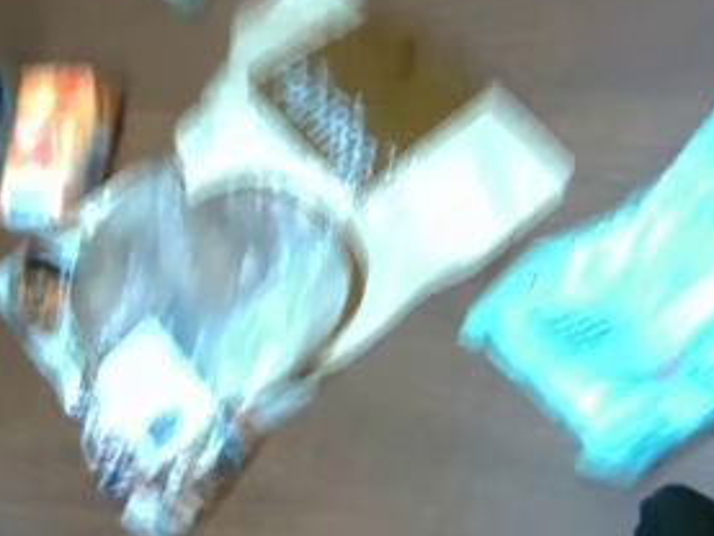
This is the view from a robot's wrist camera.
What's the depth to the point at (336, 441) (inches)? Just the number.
13.3
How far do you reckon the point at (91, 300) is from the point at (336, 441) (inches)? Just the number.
5.0
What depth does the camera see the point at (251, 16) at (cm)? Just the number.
39.3
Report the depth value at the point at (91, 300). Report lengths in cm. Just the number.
36.9
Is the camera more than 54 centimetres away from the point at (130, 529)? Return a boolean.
False
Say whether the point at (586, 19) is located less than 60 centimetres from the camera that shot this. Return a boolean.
True
